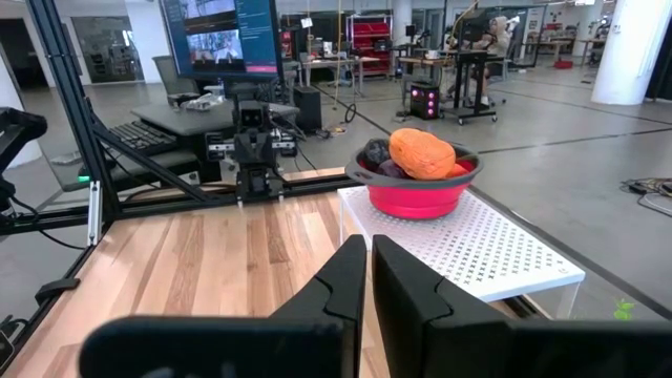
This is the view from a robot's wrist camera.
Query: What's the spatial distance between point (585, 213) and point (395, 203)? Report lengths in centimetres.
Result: Roughly 258.5 centimetres
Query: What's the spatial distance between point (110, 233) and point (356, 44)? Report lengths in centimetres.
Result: Roughly 542.2 centimetres
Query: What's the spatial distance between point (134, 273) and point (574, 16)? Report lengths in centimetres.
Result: Roughly 714.9 centimetres
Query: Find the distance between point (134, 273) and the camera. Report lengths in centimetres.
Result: Roughly 64.2 centimetres
